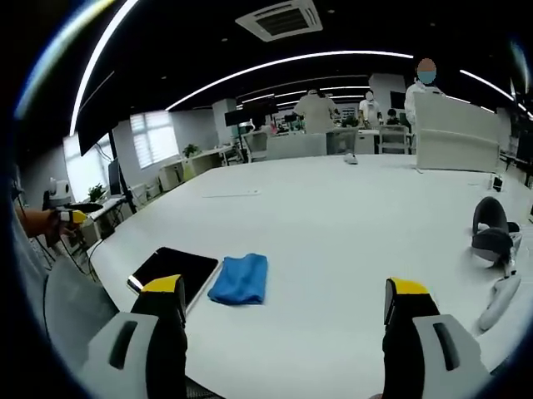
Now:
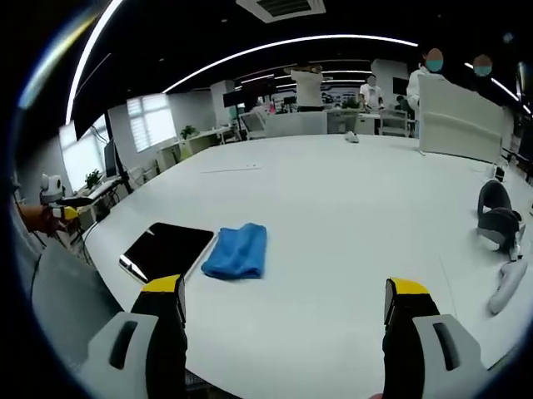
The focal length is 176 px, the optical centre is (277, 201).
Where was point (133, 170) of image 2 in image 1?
[136, 188]
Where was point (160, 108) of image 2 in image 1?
[163, 125]
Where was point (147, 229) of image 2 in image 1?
[155, 252]
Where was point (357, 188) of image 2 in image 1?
[355, 214]
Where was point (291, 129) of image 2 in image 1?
[291, 151]
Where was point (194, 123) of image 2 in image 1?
[196, 141]
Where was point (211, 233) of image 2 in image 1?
[215, 261]
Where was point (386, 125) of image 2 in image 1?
[386, 140]
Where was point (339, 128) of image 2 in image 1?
[339, 145]
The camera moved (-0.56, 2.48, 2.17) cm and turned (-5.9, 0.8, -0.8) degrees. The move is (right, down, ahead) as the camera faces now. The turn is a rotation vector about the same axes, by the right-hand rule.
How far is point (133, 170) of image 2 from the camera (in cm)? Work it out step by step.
In image 1: (136, 188)
Lens distortion: too large to triangulate
Depth by eye ~ 350.6 cm
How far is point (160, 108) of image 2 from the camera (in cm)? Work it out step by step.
In image 1: (163, 125)
Lens distortion: too large to triangulate
Depth by eye ~ 402.6 cm
